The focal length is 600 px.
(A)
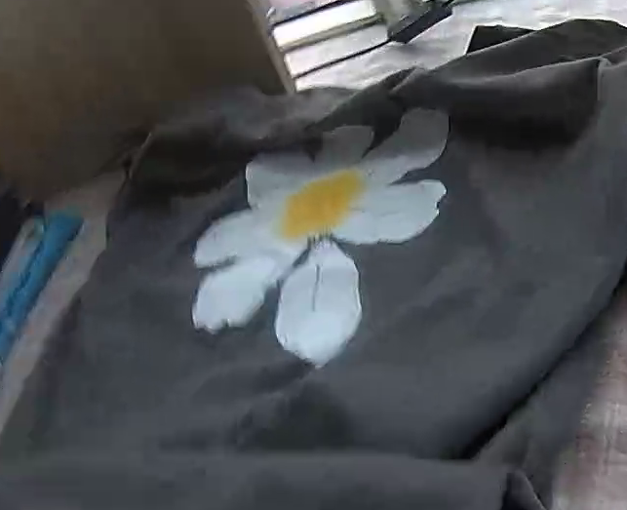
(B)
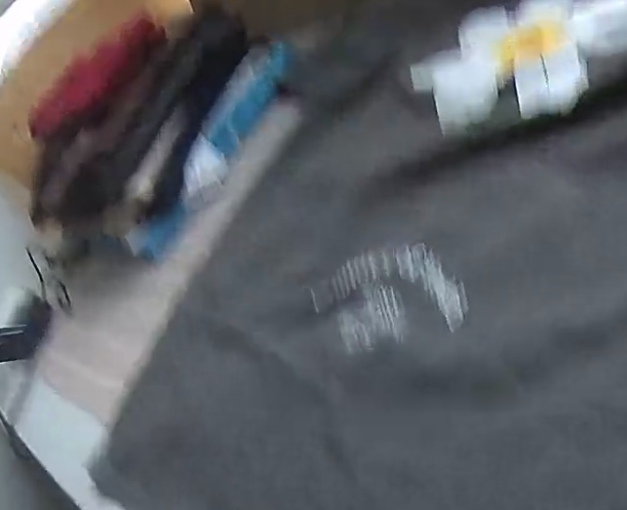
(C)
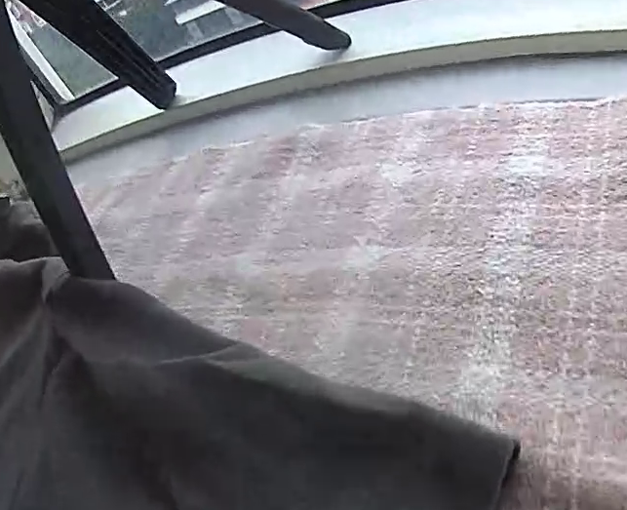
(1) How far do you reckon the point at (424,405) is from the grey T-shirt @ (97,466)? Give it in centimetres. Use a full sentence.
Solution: Measured in 3D, the distance from the point at (424,405) to the grey T-shirt @ (97,466) is 11.6 cm.
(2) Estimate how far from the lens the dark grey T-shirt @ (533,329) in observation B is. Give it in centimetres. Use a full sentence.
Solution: The dark grey T-shirt @ (533,329) in observation B sits 29.5 cm from the camera.
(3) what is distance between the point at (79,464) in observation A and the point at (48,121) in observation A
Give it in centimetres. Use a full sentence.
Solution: From the point at (79,464) in observation A to the point at (48,121) in observation A it is 49.0 cm.
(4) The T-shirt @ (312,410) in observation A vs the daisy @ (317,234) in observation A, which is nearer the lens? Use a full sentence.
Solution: Out of the T-shirt @ (312,410) in observation A and the daisy @ (317,234) in observation A, closest to the camera is the T-shirt.
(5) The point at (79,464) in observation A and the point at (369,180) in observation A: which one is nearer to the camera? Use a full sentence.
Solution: For the point at (79,464) in observation A versus the point at (369,180) in observation A, closer to the camera is the point at (79,464) in observation A.
